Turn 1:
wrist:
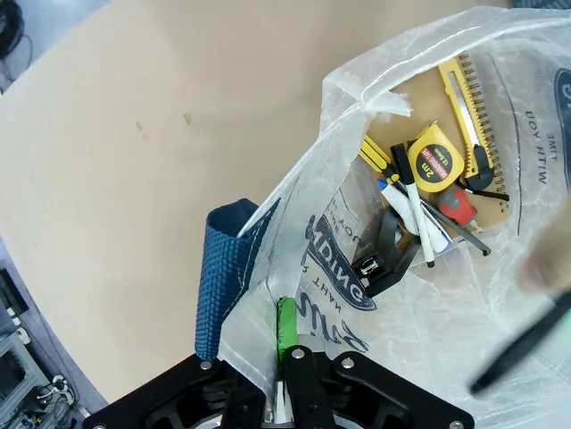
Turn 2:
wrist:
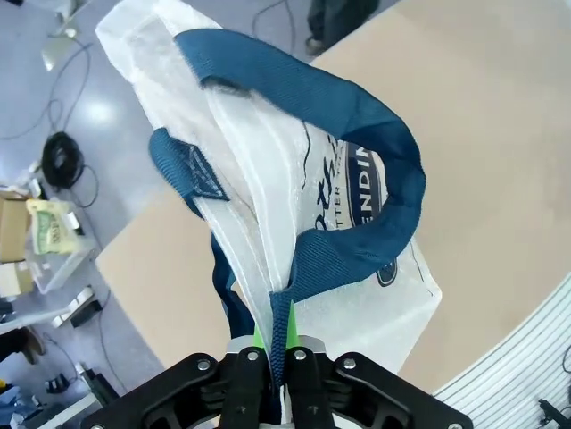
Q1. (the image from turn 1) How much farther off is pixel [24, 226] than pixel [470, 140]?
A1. Roughly 0.09 m farther from the camera.

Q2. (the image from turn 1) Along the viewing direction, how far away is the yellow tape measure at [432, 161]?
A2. Roughly 0.29 m from the viewpoint.

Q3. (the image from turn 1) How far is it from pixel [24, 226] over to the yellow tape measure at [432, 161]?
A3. They're about 0.54 m apart.

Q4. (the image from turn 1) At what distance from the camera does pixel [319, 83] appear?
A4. That's 0.32 m.

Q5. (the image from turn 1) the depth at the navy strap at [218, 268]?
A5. About 0.10 m from the camera.

